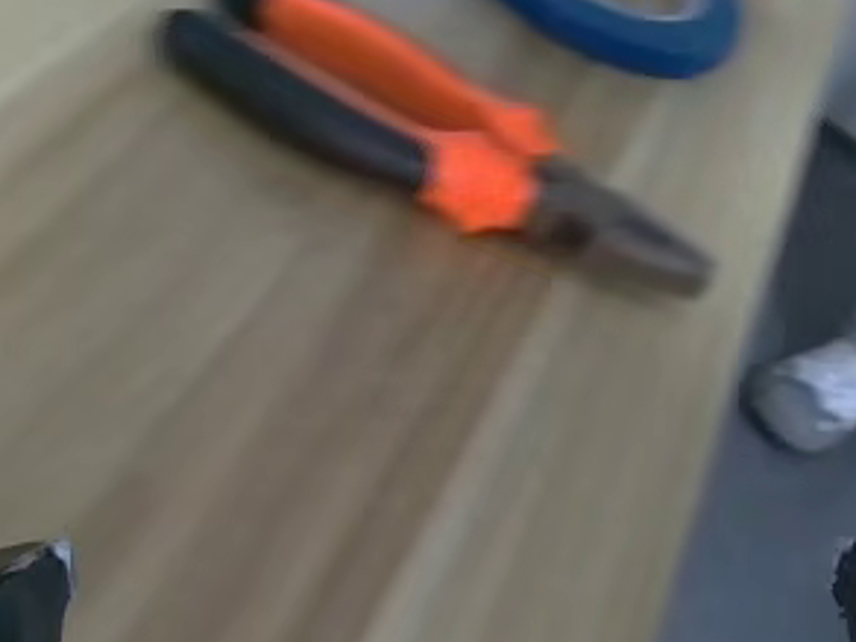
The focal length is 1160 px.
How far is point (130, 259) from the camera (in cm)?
25.9
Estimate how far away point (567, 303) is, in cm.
30.3
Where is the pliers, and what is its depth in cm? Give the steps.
Pixel: (321, 74)
Edge pixels: (189, 9), (711, 270)
Size in the image = sqrt((711 - 189)**2 + (270 - 9)**2) = 584 px
Real size ~ 15.3 cm
Depth = focal length * real size / size in the image = 1160 * 15.3 / 584 = 30.4 cm
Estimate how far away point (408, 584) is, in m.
0.234
